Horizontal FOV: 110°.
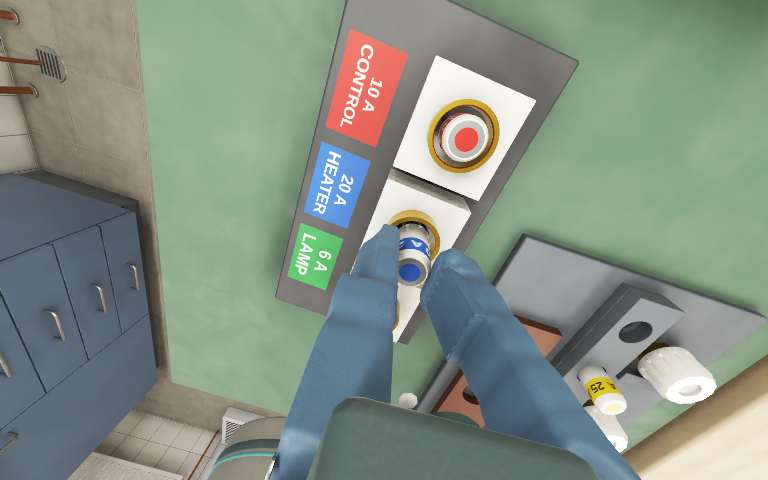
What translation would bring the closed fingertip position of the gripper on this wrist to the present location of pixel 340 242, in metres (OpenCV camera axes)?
(-0.040, -0.005, 0.069)

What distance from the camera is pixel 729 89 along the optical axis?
0.168m

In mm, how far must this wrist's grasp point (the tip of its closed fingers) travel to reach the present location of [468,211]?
56

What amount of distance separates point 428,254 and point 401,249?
15mm

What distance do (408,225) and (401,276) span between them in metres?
0.039

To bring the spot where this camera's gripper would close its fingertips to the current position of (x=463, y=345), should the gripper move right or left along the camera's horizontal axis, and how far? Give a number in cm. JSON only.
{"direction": "right", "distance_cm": 2.7}

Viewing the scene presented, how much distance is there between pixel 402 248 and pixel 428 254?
15mm

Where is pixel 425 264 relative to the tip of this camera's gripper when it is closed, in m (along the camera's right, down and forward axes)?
(0.016, 0.005, -0.015)

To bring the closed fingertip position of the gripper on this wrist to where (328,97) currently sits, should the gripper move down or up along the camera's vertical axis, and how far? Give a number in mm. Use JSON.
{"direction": "up", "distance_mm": 99}

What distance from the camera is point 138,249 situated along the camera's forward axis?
1234mm

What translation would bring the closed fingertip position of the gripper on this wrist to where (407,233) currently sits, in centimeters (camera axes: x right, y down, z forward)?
(0.9, -1.1, 0.6)

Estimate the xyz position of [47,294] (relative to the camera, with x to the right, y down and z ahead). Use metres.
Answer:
(-1.148, 0.186, 0.924)

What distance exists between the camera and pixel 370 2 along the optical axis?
0.493ft

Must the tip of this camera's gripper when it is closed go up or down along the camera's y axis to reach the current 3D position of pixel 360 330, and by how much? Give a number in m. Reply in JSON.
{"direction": "down", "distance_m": 0.017}

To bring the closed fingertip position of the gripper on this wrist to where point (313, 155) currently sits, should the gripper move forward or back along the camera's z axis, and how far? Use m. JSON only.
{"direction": "forward", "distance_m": 0.040}

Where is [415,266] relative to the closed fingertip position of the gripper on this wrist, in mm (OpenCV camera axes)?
(11, 6, -14)

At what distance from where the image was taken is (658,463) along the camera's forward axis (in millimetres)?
313

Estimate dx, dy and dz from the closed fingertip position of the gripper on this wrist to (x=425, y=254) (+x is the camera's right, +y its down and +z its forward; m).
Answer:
(0.017, 0.000, -0.011)

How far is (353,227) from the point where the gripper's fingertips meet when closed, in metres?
0.071

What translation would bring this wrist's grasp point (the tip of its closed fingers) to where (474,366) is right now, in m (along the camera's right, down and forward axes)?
(0.030, 0.041, -0.047)
